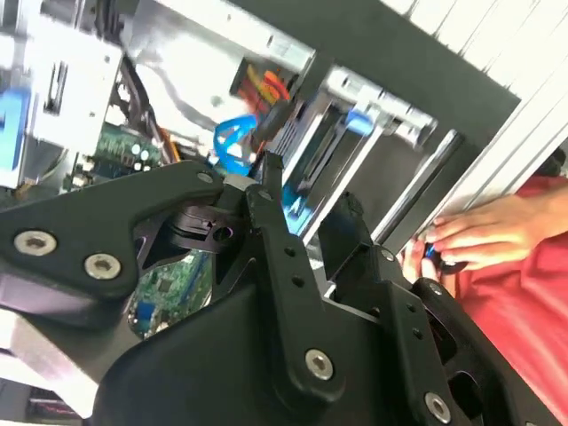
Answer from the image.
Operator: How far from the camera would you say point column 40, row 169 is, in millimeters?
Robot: It's roughly 219 mm from the lens.
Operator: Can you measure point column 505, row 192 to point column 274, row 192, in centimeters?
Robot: Roughly 49.9 cm.
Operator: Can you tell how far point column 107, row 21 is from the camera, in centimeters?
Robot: 18.3 cm or so.
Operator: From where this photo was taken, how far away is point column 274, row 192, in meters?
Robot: It's roughly 0.121 m from the lens.
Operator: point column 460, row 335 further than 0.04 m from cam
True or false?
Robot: true
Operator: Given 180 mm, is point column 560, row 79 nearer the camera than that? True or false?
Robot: false
